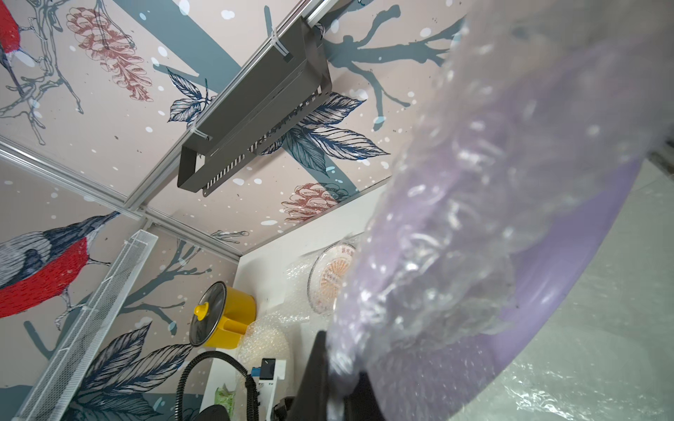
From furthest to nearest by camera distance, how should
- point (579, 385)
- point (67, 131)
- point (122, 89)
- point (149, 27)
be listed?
point (67, 131), point (122, 89), point (149, 27), point (579, 385)

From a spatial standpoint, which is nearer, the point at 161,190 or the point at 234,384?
the point at 234,384

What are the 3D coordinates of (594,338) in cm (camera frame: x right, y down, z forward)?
(33.5, 15.7, 30.5)

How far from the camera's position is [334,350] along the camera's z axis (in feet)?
0.230

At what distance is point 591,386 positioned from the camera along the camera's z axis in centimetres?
28.9

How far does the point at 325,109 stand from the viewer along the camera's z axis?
57.0cm

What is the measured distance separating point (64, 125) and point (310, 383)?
0.891m

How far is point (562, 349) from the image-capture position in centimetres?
31.7

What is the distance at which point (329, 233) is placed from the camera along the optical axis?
724 millimetres

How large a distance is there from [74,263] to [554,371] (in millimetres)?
1074

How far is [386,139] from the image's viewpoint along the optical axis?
24.62 inches

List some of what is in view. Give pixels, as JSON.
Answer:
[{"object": "lilac plate", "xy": [568, 255]}]

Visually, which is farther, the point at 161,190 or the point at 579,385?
the point at 161,190

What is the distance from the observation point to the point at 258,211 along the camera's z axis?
0.844m

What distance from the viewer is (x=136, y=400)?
0.662 m

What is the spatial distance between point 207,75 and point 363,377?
2.022ft

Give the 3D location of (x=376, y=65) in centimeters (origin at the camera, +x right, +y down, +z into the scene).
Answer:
(8.8, -28.0, 49.5)

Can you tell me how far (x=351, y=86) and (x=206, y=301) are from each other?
712 mm
